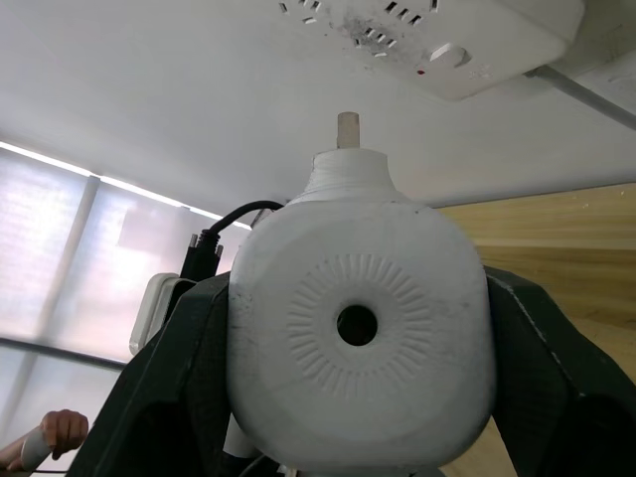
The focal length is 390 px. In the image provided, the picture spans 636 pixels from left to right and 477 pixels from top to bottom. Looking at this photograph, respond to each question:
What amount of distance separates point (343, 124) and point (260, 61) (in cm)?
23.9

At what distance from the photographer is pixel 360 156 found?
99 millimetres

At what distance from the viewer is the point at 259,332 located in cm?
7.9

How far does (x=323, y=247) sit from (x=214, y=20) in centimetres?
27.7

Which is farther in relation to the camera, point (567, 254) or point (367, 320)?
point (567, 254)

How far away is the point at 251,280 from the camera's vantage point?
0.081m

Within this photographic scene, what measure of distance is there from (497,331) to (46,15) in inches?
19.12

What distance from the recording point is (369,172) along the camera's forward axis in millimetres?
97

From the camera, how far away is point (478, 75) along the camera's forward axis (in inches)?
8.17

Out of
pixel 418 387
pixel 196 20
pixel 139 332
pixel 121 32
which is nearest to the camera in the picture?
pixel 418 387

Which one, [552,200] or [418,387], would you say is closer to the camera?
[418,387]

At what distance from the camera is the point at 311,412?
76mm

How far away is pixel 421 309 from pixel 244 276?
37 mm

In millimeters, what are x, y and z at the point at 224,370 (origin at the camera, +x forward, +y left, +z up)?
(80, 19, -27)

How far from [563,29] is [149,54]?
1.211 ft

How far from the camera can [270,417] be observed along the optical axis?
0.076 m

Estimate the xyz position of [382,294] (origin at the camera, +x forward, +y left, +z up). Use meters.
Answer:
(0.080, -0.013, -0.011)

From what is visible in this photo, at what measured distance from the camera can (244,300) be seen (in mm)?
81

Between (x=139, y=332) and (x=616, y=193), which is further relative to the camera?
(x=616, y=193)

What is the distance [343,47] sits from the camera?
0.223m

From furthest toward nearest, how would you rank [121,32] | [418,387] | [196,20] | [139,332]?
1. [121,32]
2. [196,20]
3. [139,332]
4. [418,387]

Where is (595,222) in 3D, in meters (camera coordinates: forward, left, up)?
(0.325, -0.234, 0.015)

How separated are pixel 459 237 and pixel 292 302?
3.9cm
